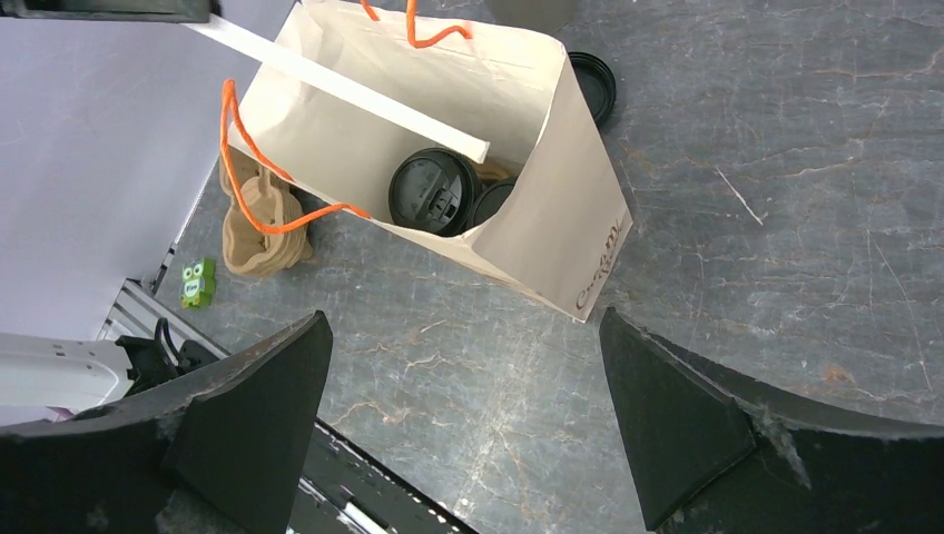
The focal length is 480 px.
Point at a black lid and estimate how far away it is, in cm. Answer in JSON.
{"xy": [434, 184], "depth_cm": 43.2}
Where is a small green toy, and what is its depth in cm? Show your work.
Pixel: (198, 286)
Edges: (197, 261), (197, 307)
Apparent size = 307 − 261 = 46 px
True size ≈ 6.8 cm
Depth = focal length × true size / apparent size = 480 × 6.8 / 46 = 71.0 cm
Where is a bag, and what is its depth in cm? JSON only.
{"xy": [348, 149], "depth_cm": 41.4}
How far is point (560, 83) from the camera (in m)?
0.238
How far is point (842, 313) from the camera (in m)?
0.383
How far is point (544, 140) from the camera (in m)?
0.246
